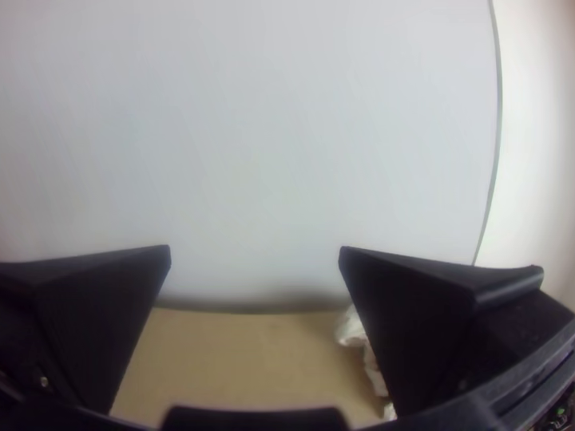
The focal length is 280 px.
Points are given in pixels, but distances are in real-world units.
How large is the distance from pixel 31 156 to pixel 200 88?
0.606 metres

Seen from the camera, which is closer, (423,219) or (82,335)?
(82,335)

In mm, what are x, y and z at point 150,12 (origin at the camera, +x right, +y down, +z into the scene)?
(-293, -442, 422)

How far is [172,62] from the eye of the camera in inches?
18.81

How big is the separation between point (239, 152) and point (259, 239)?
216 millimetres

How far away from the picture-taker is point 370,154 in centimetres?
57.3

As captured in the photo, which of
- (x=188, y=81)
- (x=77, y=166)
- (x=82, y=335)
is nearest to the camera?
(x=82, y=335)

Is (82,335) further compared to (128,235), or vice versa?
(128,235)

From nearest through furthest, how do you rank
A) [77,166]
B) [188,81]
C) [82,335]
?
[82,335]
[188,81]
[77,166]

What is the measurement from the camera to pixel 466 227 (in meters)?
0.663

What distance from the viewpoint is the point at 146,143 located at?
0.550m

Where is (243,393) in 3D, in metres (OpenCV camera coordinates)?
(-0.064, 0.312, 0.398)

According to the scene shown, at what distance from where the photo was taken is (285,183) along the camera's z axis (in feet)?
1.959

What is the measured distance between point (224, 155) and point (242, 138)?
2.17 inches

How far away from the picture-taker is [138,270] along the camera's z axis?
0.078 metres

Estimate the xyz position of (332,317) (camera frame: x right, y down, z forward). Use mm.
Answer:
(103, 227, 576)

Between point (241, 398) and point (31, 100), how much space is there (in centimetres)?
92.3

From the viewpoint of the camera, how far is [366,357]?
1.448 feet

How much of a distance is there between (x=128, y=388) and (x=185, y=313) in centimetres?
23.9

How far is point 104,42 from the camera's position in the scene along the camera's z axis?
1.440 ft

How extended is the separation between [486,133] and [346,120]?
1.317 ft

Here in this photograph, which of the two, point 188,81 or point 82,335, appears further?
point 188,81

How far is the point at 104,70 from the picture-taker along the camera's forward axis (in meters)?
0.469
